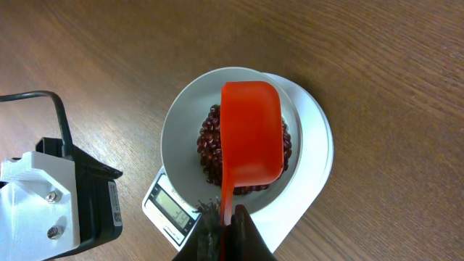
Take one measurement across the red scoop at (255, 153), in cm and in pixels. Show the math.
Physical span ≈ 2.6 cm
Edges: (222, 153), (283, 153)
Span in pixels = 283 − 222 = 61 px
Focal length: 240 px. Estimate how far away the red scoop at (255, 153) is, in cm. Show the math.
Distance from the camera = focal length × physical span ÷ span in pixels = 240 × 2.6 ÷ 61 = 10.2 cm
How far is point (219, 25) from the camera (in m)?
0.304
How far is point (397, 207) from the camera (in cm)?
20.9
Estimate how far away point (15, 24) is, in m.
0.486
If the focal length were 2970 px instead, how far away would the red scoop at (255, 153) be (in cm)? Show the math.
Distance from the camera = focal length × physical span ÷ span in pixels = 2970 × 2.6 ÷ 61 = 126.6 cm
